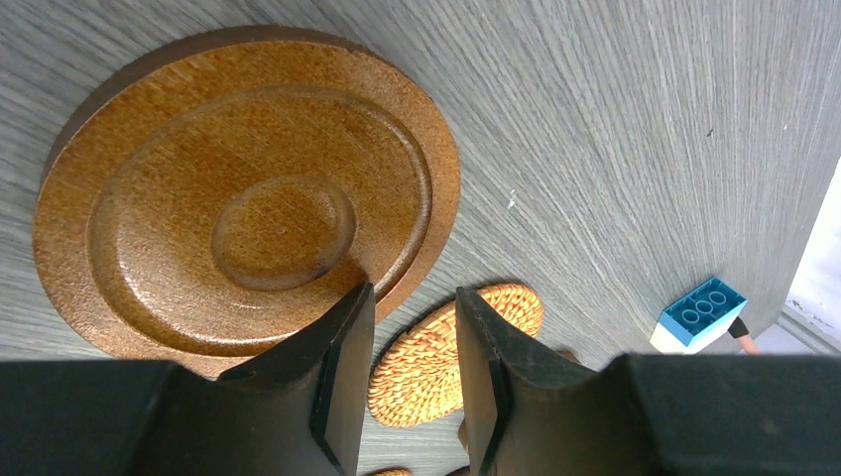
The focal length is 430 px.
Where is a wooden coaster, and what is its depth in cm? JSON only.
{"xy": [249, 187], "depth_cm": 10.6}
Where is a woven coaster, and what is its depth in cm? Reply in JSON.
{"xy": [416, 379], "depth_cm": 21.6}
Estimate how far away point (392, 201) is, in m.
0.132
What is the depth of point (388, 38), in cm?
10.7
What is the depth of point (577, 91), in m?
0.152
